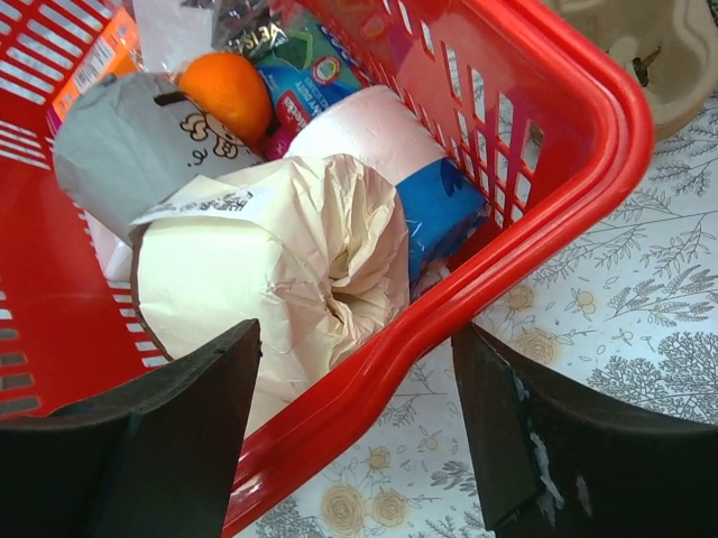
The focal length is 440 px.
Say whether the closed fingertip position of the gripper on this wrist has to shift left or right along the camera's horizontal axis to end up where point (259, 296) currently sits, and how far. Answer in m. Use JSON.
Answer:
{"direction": "left", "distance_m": 0.038}

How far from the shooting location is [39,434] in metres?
0.048

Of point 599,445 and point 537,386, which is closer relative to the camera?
point 599,445

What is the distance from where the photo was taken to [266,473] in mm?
132

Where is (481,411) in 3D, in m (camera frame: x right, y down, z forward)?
(0.032, 0.036, 0.113)

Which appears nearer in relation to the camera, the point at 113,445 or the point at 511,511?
the point at 113,445

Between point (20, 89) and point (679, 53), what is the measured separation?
520mm

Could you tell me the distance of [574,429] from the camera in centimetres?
6.5

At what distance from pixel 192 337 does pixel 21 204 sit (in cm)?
24.4

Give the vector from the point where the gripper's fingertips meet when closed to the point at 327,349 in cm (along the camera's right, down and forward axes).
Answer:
(-1.2, 1.3, 4.0)

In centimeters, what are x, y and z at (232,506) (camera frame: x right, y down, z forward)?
(-3.9, 7.1, 13.3)

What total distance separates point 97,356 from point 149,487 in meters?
0.280

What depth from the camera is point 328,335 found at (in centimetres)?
18.8

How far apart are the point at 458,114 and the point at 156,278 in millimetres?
169

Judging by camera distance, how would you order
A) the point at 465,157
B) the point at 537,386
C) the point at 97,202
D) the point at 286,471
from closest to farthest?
the point at 537,386 < the point at 286,471 < the point at 465,157 < the point at 97,202

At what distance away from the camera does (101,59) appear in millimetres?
396

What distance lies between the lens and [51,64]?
1.309 feet

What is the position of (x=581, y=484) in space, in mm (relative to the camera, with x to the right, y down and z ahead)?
(32, 30, 62)

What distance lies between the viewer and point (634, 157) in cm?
10.4

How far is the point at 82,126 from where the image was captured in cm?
27.7

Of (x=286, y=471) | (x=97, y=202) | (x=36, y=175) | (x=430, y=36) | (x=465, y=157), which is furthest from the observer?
(x=36, y=175)

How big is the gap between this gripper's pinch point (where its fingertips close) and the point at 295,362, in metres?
0.045

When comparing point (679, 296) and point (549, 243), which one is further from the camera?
point (679, 296)

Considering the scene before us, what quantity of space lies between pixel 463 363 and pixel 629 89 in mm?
84

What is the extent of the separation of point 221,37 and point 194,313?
298 millimetres

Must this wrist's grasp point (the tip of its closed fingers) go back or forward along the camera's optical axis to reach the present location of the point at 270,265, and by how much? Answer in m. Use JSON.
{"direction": "forward", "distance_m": 0.024}

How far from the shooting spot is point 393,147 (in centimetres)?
26.6
